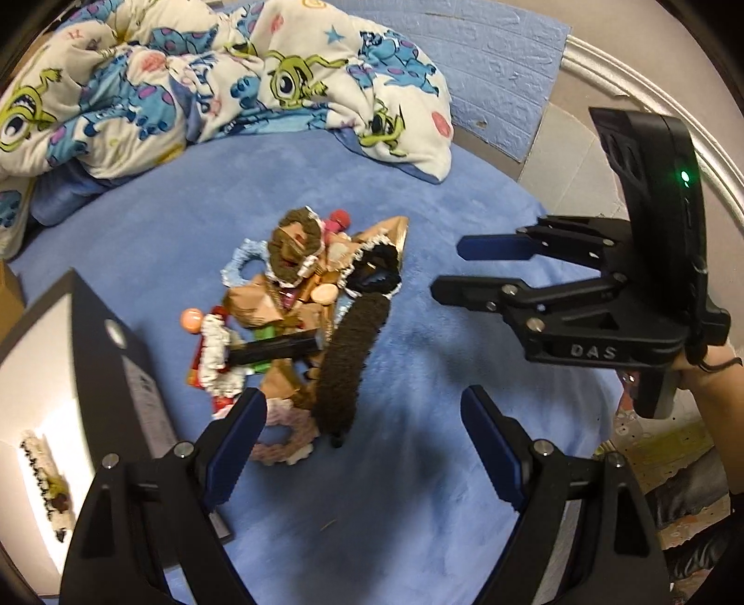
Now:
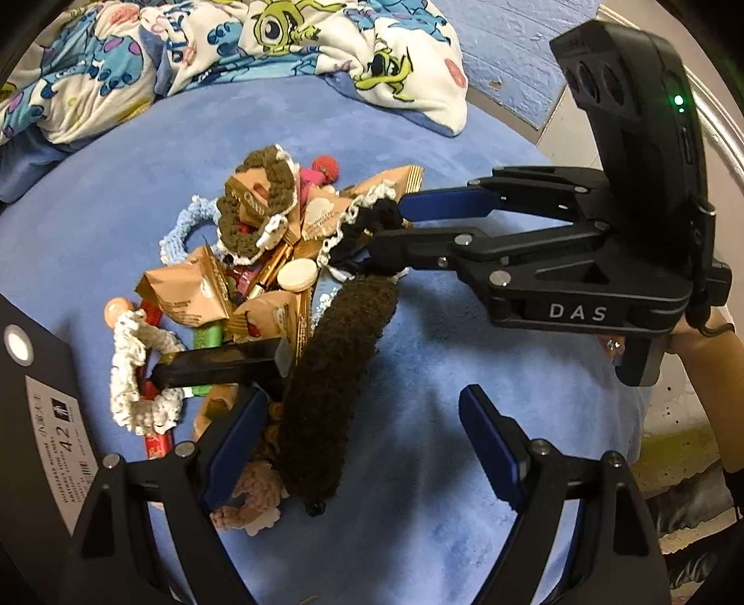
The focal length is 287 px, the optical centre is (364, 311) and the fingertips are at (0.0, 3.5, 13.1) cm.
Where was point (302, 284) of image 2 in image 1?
[328, 299]
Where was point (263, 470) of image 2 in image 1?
[304, 414]
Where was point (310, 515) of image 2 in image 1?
[333, 447]
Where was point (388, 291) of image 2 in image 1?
[383, 302]
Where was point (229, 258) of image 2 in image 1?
[277, 283]
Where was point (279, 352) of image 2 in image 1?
[317, 336]
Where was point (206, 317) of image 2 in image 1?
[267, 319]
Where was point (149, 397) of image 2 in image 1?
[222, 372]
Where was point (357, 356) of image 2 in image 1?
[364, 343]
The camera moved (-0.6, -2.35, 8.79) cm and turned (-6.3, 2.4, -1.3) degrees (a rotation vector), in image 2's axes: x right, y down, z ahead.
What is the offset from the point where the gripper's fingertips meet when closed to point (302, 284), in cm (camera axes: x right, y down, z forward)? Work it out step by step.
Same point in image 1: (328, 299)
Lens distortion: small
Corrected for the turn = (328, 299) rotated by (6.3, -2.4, 1.3) degrees = (316, 266)
Parallax in y = 266 - 284 = -18 px
Pixels from centre = 266 - 311 = -45 px
Depth = (focal length * move down - pixels from centre * move ahead) / parallax = (287 * (-2.35) - (-45) * 8.79) / (-18) = (-674.45 - (-395.55)) / (-18) = -278.9 / (-18) = 15.5 cm
Right of the camera = (x - centre x) * depth / focal length = (302 - 364) * 15.5 / 287 = -3.3 cm
Down from the camera = (y - centre y) * depth / focal length = (284 - 311) * 15.5 / 287 = -1.5 cm
Offset = (right, down, depth) - fingertips = (-3.3, -1.5, 15.5) - (0.0, 3.5, 13.1) = (-3.3, -5.0, 2.4) cm
Between the fingers? no
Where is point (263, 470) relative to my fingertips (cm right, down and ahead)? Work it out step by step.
Same point in image 1: (304, 414)
Lens distortion: too large to triangulate
Depth ~ 11.4 cm
Right of the camera ~ -4.7 cm
Down from the camera ~ 7.5 cm
Offset = (right, down, depth) - fingertips = (-4.7, 7.5, 11.4) - (0.0, 3.5, 13.1) = (-4.7, 4.0, -1.7) cm
Between the fingers? no
